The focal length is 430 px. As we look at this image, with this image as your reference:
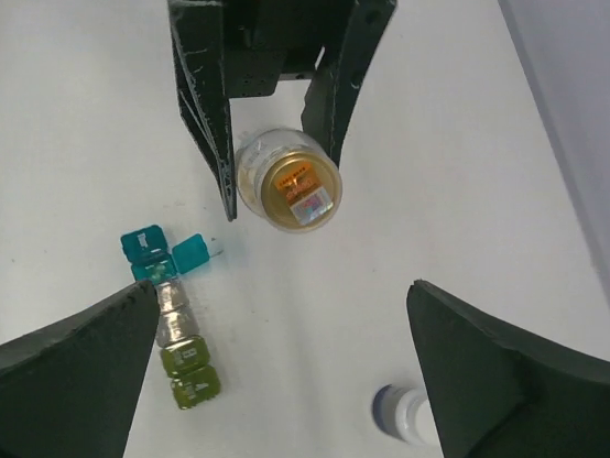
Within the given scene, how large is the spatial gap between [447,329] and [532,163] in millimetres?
547

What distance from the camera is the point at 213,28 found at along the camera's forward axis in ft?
0.598

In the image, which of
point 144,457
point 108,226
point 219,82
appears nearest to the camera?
point 219,82

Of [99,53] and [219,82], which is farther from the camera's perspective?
[99,53]

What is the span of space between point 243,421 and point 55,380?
357 millimetres

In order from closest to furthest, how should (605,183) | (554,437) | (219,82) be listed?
(554,437)
(219,82)
(605,183)

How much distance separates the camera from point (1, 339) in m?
0.373

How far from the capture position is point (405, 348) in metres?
0.463

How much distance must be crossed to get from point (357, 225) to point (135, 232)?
0.238 metres

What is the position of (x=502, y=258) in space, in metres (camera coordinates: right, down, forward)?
(0.239, 0.036, 0.526)

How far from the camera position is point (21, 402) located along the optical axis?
2.78 inches

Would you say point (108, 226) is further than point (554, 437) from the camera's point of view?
Yes

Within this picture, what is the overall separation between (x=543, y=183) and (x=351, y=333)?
33.6 centimetres

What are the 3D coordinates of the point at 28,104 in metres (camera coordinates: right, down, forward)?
(-0.291, -0.131, 0.437)

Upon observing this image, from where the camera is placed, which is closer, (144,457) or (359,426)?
(144,457)

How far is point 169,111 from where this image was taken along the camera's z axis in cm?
47.4

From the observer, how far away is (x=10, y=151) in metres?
0.420

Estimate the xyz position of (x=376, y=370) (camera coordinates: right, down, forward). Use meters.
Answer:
(0.074, 0.149, 0.449)

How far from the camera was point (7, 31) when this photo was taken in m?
0.454

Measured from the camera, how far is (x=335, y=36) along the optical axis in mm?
216

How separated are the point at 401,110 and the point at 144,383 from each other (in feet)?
1.420

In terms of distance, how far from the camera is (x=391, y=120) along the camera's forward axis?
21.42 inches

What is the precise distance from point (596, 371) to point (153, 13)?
1.842ft
